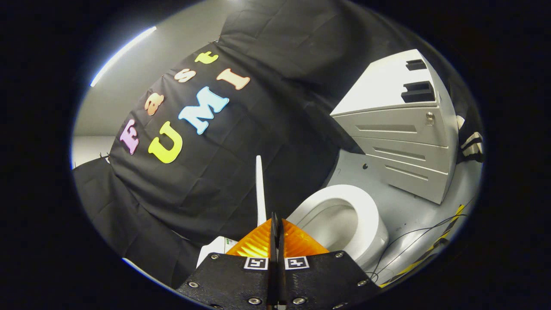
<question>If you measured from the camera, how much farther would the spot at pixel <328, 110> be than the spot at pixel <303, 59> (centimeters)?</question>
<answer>Approximately 30.3 centimeters.</answer>
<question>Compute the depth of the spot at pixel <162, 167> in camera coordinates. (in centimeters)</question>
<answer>Approximately 75.7 centimeters.</answer>
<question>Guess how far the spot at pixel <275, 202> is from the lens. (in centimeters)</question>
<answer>Approximately 99.0 centimeters.</answer>
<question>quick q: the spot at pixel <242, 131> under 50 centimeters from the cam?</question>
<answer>Nope.</answer>
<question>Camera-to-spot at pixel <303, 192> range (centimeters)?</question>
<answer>Approximately 106.1 centimeters.</answer>
